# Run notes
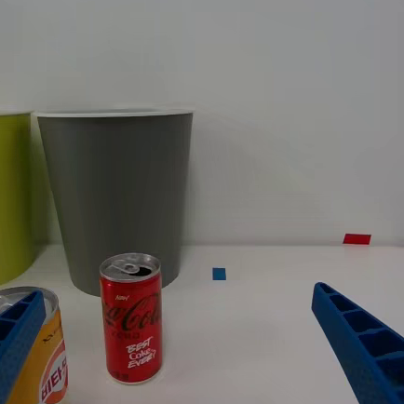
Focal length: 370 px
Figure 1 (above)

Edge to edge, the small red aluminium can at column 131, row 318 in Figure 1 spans 0.051 metres.
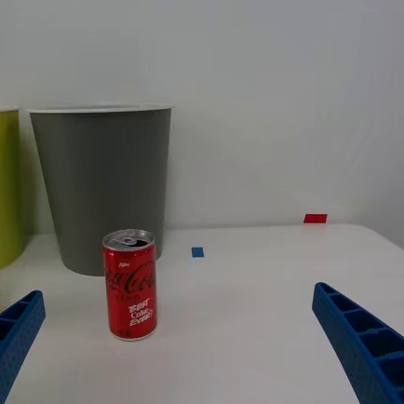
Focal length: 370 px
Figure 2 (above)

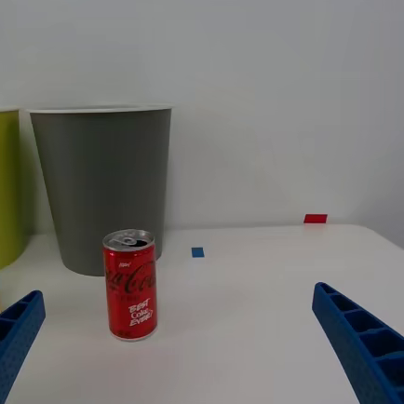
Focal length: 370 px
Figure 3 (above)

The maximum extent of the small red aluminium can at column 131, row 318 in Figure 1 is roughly 0.113 metres.
